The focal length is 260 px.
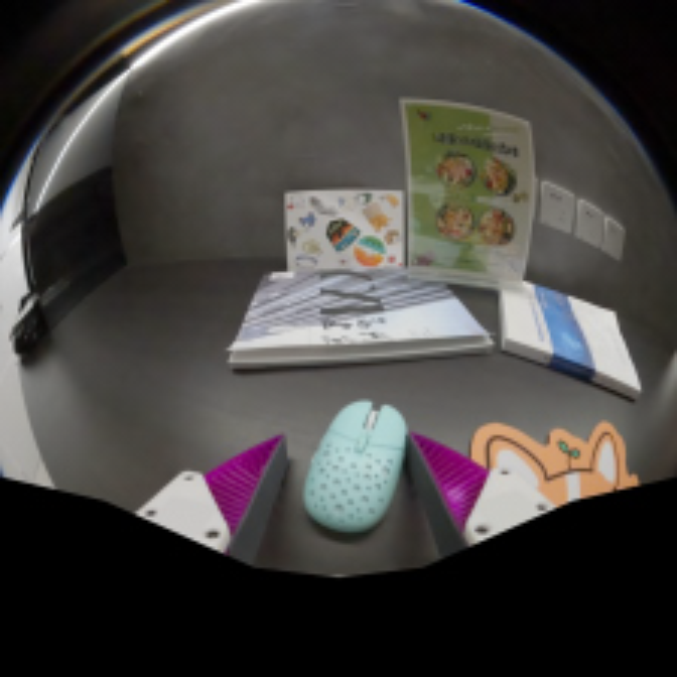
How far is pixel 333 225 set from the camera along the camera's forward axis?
0.437 metres

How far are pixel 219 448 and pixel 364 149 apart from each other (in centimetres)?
48.8

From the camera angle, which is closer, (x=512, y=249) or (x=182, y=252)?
(x=512, y=249)

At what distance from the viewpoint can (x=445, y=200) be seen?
13.41 inches

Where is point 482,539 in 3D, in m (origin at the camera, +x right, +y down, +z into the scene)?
(0.044, 0.062, 0.052)

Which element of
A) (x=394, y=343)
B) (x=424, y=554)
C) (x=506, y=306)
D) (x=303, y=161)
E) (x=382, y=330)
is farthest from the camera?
(x=303, y=161)

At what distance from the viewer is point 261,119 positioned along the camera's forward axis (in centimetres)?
36.7

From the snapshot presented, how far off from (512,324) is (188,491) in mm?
367

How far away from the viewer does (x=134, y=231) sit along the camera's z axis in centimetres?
58.3

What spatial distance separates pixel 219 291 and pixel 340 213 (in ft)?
0.840

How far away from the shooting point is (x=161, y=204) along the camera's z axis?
0.516m

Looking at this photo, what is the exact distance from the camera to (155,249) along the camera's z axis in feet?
1.993

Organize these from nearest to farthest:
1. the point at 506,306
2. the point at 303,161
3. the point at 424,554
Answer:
the point at 424,554 < the point at 506,306 < the point at 303,161

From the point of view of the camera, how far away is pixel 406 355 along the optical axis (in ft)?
0.908

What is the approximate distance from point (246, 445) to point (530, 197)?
0.496 m

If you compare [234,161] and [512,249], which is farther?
[234,161]

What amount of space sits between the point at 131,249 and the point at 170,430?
775 millimetres

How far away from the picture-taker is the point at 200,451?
7.44 inches

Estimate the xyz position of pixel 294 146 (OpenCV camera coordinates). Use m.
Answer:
(-0.084, -0.361, 0.398)

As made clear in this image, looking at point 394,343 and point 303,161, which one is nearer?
point 394,343

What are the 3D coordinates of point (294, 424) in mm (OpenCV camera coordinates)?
(-38, 75, 217)

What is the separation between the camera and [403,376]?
26.1cm

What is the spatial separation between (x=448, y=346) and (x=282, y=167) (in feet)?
1.435
